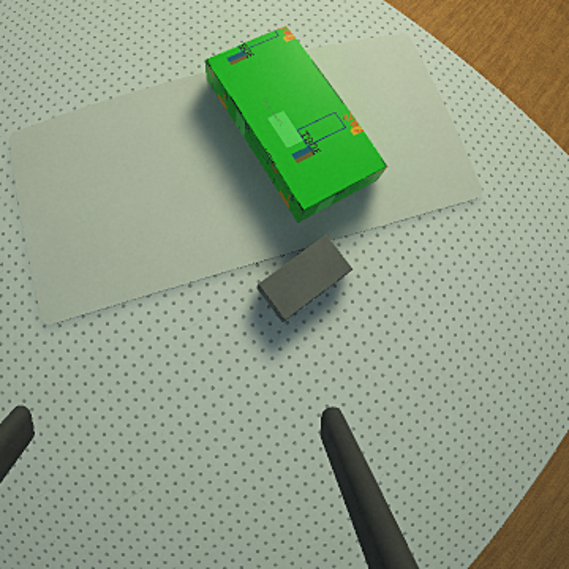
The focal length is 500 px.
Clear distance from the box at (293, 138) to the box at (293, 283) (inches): 0.9
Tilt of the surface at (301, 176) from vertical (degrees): 90
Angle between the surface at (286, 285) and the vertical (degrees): 90
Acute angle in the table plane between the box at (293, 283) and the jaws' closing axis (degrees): 36
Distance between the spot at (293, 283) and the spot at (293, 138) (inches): 5.0
